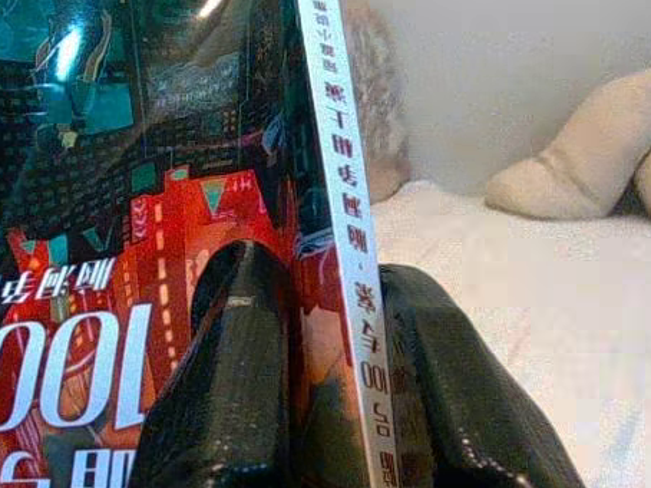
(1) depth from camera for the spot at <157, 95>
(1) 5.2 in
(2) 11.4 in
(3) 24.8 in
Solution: 1
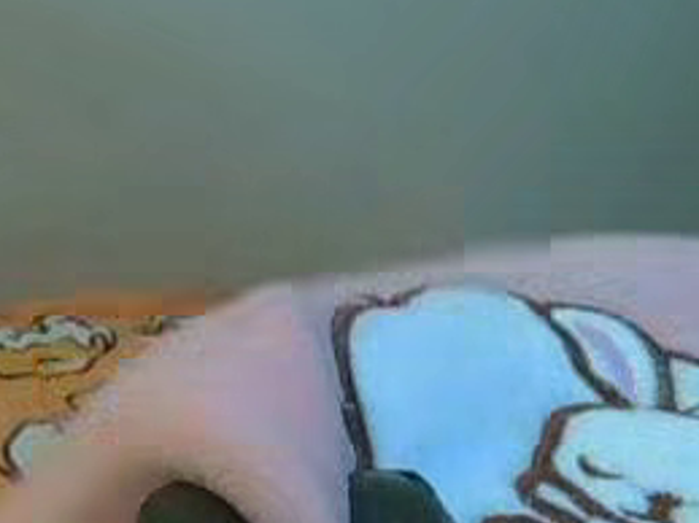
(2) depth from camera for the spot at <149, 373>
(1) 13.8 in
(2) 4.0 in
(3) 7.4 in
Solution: 2
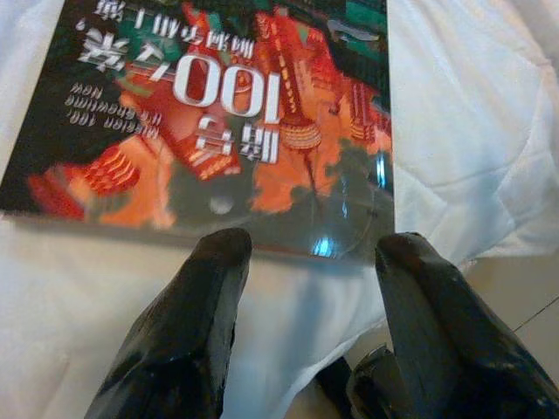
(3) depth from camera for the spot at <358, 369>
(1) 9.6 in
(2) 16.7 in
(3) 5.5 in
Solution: 2
